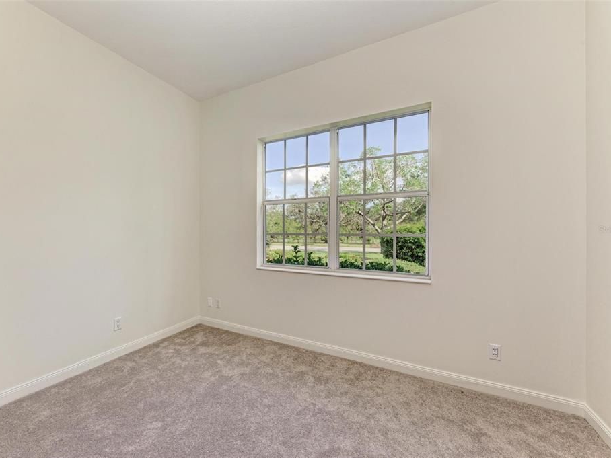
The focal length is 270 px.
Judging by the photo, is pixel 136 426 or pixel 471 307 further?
pixel 471 307

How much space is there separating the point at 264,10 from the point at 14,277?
269 centimetres

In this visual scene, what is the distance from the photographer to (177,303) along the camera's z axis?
126 inches

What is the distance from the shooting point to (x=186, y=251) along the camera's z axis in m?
3.31

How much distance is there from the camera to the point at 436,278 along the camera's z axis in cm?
225

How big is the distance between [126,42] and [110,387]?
293cm

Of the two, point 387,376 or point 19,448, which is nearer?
point 19,448

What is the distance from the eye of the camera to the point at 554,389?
1.92 meters

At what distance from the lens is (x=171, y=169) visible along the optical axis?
311cm

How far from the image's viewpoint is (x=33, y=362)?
1940mm

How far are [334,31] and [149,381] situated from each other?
3260 millimetres

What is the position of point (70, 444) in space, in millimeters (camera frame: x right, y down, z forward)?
(-1312, 1197, 1453)

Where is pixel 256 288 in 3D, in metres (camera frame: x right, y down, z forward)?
(-0.57, 0.67, 3.09)

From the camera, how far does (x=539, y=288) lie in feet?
6.41

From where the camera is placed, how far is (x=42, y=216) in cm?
200

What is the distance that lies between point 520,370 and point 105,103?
404cm

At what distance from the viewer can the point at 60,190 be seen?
212 centimetres

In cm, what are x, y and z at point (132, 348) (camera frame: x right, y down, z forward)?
(-174, 120, 265)

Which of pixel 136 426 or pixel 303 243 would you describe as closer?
pixel 136 426

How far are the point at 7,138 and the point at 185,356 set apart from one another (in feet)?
7.28

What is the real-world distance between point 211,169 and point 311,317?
2.18 meters
